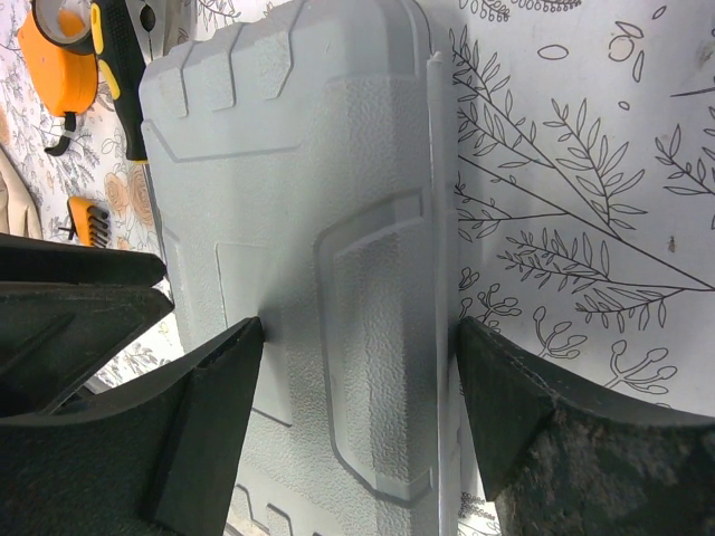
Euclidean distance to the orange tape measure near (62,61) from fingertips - 25 centimetres.
